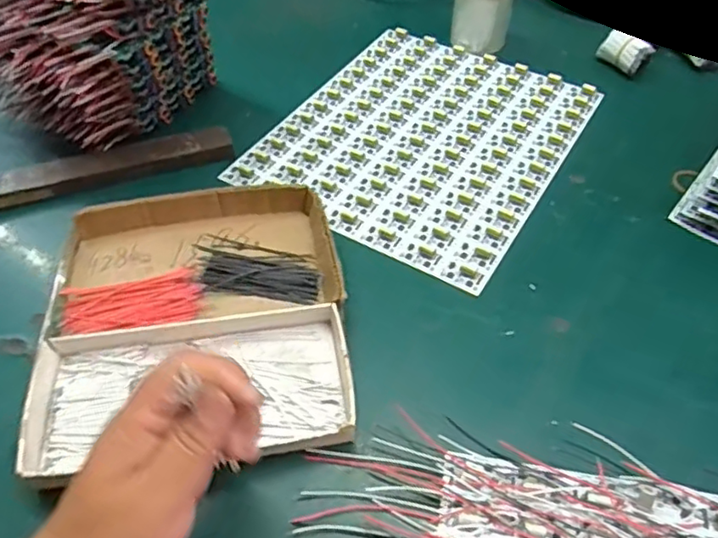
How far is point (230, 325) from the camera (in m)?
0.398
